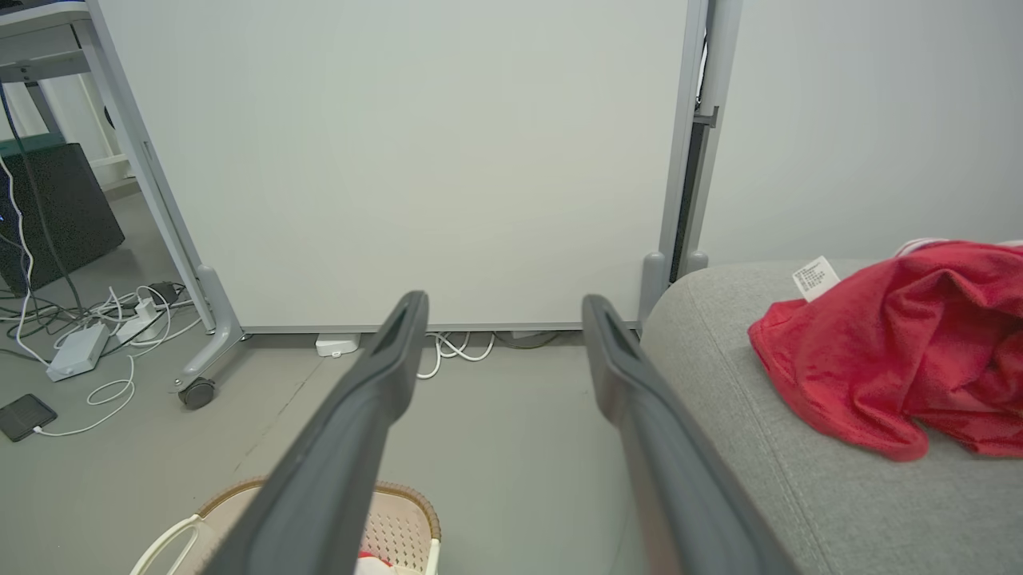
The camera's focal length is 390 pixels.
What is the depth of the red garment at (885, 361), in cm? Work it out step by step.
True span ≈ 11.5 cm
Endpoints: (885, 260), (885, 455)
Apparent span = 455 - 260 = 195 px
Distance = focal length × true span / apparent span = 390 × 11.5 / 195 = 23.0 cm
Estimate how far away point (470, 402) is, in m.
0.77
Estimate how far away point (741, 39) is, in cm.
56.8
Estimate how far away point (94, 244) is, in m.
1.65
